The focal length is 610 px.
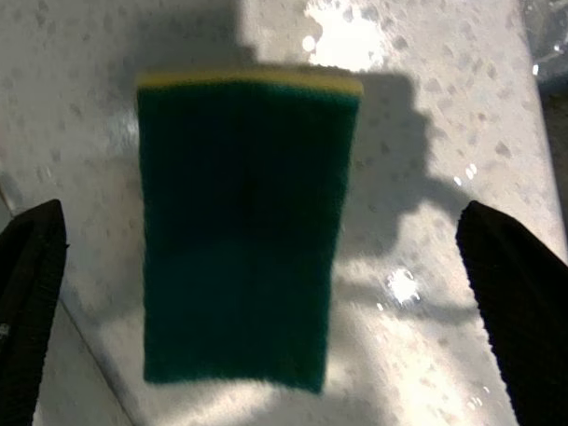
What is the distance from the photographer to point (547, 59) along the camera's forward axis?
1.266ft

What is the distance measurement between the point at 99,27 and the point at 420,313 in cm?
13.1

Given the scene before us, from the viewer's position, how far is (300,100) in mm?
168

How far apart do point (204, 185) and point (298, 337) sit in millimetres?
57

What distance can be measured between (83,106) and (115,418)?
10.6 centimetres

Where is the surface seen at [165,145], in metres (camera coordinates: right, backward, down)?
(-0.033, -0.166, -0.018)

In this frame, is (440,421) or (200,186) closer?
(200,186)

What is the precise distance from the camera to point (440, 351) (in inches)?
8.20

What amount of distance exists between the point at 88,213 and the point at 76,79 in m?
0.040

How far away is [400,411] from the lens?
217 millimetres

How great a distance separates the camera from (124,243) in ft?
0.612

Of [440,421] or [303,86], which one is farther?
[440,421]

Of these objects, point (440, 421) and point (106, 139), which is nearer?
point (106, 139)

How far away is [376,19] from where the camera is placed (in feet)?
0.552

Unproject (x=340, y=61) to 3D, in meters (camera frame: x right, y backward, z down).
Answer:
(0.015, -0.171, -0.041)

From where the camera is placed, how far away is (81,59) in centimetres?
16.5

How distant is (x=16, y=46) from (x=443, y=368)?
169 millimetres

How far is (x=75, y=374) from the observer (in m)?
0.185

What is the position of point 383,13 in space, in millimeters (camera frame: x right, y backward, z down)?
(26, -168, -53)

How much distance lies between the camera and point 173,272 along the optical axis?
0.178 metres

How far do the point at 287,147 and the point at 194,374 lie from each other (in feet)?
0.256
